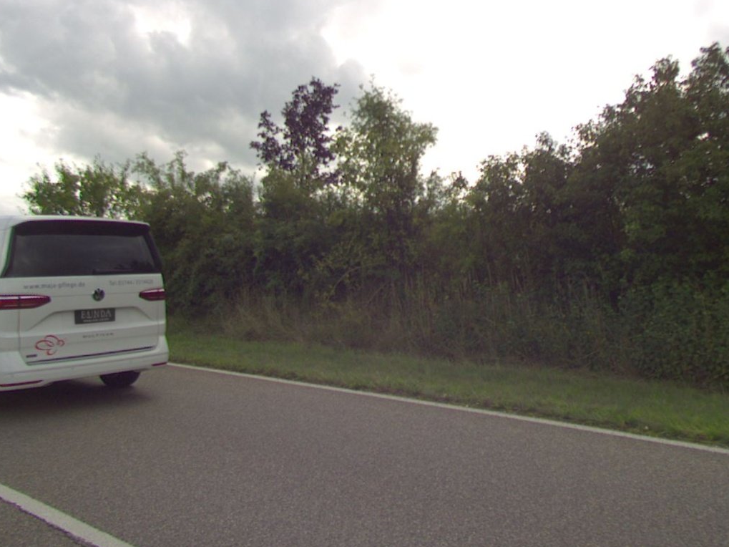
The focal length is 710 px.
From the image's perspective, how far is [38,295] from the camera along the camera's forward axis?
5.85 metres

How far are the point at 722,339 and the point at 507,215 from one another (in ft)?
13.2

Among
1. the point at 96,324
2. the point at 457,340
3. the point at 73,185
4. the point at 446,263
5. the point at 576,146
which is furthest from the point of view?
the point at 73,185

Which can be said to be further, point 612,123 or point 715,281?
point 612,123

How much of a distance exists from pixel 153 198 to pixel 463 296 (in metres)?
7.22

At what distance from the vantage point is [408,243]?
12.2 m

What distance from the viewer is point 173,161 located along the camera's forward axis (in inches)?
660

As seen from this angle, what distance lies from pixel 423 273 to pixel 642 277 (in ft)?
14.3

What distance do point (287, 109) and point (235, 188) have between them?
9.16 meters

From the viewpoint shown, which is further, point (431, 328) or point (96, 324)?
point (431, 328)

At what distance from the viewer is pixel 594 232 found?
985 centimetres

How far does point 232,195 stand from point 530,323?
744cm

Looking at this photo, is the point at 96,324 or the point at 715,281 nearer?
the point at 96,324

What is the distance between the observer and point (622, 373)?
8.59 m

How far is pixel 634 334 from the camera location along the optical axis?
8.91 metres

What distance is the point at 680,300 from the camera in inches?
345

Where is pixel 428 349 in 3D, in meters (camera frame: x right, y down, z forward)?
(0.96, 1.09, 10.55)

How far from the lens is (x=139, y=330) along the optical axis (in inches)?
244

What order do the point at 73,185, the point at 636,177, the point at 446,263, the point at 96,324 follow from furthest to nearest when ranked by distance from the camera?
the point at 73,185 > the point at 446,263 > the point at 636,177 > the point at 96,324

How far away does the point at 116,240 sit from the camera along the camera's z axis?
6151mm

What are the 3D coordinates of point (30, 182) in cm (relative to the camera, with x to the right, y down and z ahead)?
(-825, -221, 1791)

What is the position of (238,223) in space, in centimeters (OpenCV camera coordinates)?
(-280, -110, 1594)

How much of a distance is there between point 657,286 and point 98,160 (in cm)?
1426
